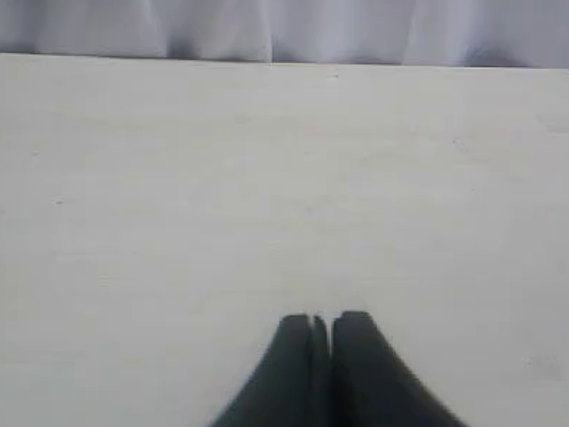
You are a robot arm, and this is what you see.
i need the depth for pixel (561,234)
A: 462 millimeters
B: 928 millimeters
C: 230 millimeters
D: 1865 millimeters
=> A: 462 millimeters
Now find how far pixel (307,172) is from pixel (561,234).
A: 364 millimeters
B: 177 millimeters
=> B: 177 millimeters
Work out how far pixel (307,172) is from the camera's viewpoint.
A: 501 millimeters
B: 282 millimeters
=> A: 501 millimeters
